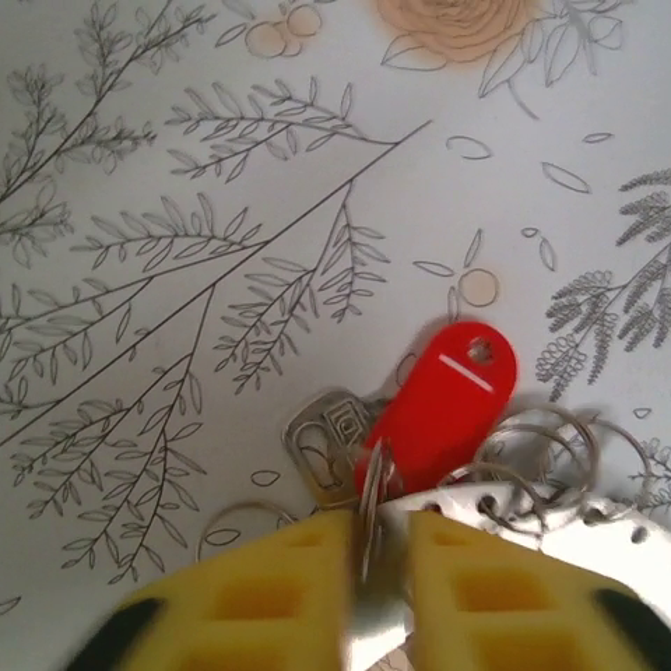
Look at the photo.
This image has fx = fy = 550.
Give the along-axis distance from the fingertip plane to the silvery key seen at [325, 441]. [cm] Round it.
Approx. 3 centimetres

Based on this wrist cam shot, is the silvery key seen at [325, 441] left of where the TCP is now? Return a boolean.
True

